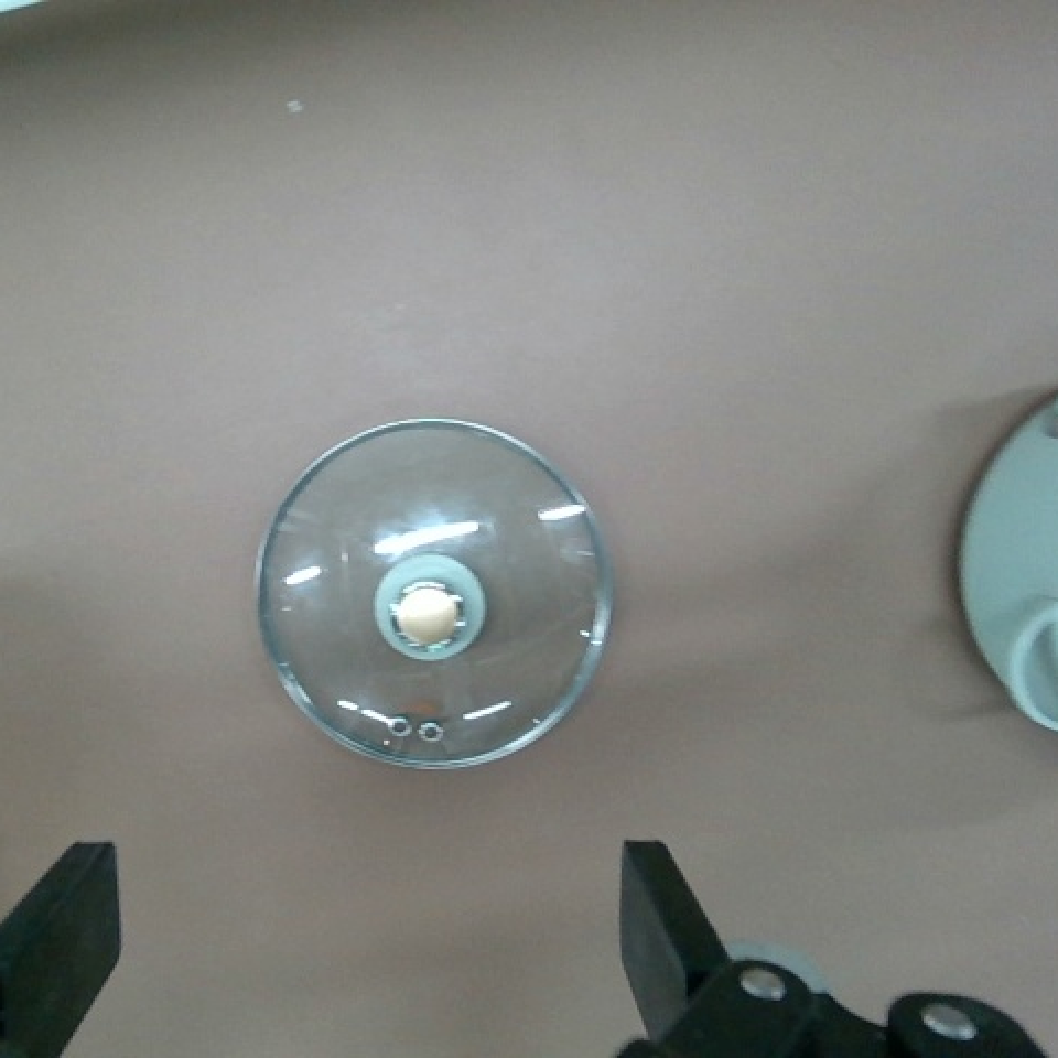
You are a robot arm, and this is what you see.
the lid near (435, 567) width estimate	0.239 m
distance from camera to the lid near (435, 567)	0.546 m
